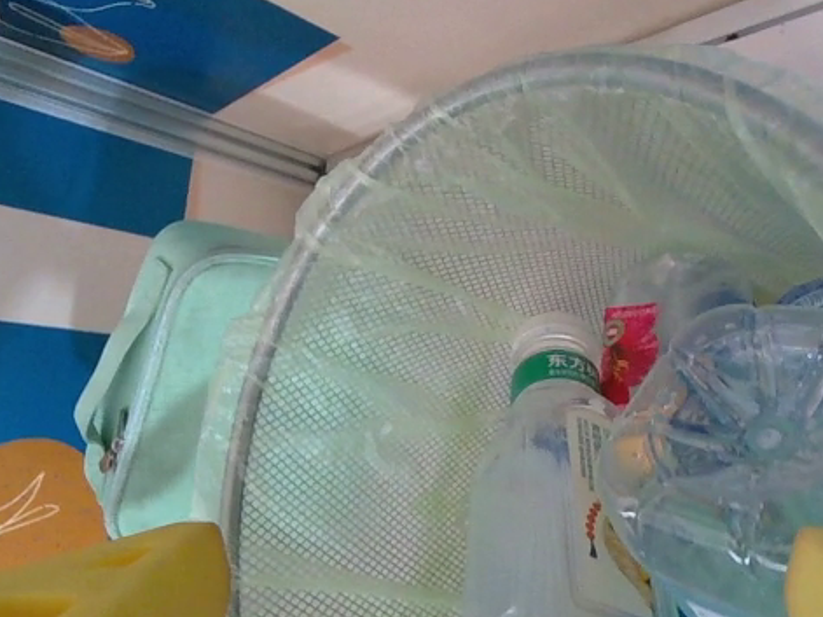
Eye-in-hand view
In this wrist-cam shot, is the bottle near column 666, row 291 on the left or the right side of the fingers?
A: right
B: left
A
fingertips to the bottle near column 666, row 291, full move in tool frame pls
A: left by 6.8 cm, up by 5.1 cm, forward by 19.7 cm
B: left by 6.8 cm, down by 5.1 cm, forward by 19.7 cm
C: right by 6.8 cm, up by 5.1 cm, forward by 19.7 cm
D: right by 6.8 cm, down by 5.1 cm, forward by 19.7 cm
D
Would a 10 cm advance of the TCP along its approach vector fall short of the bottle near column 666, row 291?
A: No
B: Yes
B
